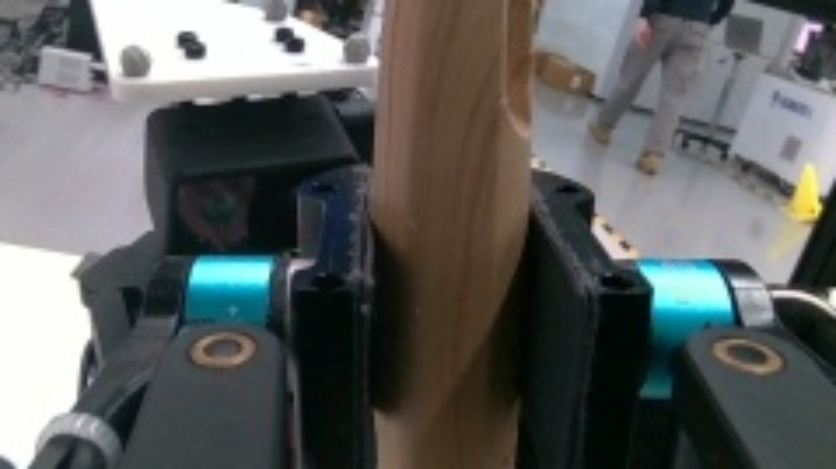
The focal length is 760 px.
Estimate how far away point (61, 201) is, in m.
2.091
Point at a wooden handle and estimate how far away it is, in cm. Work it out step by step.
Location: (449, 204)
Opposite edges: (375, 217), (525, 221)
Apparent size = sqrt((525 - 375)^2 + (221 - 217)^2) = 150 px
Actual size: about 1.7 cm
Depth = focal length * actual size / apparent size = 760 * 1.7 / 150 = 8.6 cm
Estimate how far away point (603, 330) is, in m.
0.074
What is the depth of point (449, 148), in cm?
8.3
